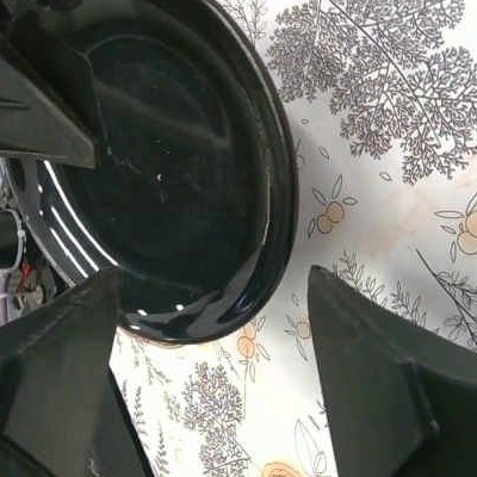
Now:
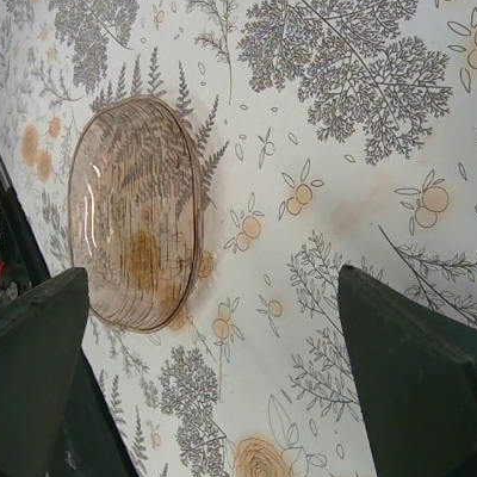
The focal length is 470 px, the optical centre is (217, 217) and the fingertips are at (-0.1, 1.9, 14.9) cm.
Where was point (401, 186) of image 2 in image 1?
[442, 209]
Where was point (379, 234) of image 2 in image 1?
[417, 258]
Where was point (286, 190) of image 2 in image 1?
[317, 206]
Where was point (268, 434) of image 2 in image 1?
[295, 460]
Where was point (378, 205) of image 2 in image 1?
[416, 228]
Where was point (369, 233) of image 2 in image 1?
[405, 257]
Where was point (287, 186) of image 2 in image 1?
[318, 203]
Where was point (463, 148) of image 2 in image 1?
out of view
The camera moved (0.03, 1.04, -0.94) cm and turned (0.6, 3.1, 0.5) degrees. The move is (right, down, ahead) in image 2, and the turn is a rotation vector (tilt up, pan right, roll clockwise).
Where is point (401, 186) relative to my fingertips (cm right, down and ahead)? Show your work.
In image 1: (442, 209)
Lens distortion: small
Without the rotation = (442, 209) rotated by (-0.6, -3.1, -0.5) degrees = (411, 212)
Shift in y = 212 - 186 = 26 px
Pixels from centre = 212 - 217 = -5 px
Depth = (focal length · move down - pixels from centre · move ahead) / shift = (470 · 1.04 - (-5) · (-0.94)) / 26 = (488.8 - 4.7) / 26 = 484.1 / 26 = 18.6 cm
Right of the camera = (x - centre x) · depth / focal length = (401 - 217) · 18.6 / 470 = 7.3 cm
Down from the camera = (y - centre y) · depth / focal length = (186 - 217) · 18.6 / 470 = -1.2 cm
From the fingertips = (right, down, depth) - fingertips = (7.3, -1.2, 18.6) - (-0.1, 1.9, 14.9) = (7.4, -3.1, 3.7) cm
Between the fingers? no
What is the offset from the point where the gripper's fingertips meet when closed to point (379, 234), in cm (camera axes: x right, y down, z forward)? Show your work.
In image 1: (417, 258)
Lens distortion: small
Without the rotation = (417, 258) rotated by (-0.6, -3.1, -0.5) degrees = (388, 260)
Shift in y = 260 - 234 = 26 px
Pixels from centre = 260 - 217 = 43 px
Depth = (focal length · move down - pixels from centre · move ahead) / shift = (470 · 1.04 - 43 · (-0.94)) / 26 = (488.8 - (-40.42)) / 26 = 529.22 / 26 = 20.4 cm
Right of the camera = (x - centre x) · depth / focal length = (379 - 217) · 20.4 / 470 = 7.0 cm
Down from the camera = (y - centre y) · depth / focal length = (234 - 217) · 20.4 / 470 = 0.7 cm
From the fingertips = (right, down, depth) - fingertips = (7.0, 0.7, 20.4) - (-0.1, 1.9, 14.9) = (7.1, -1.2, 5.5) cm
Between the fingers? no
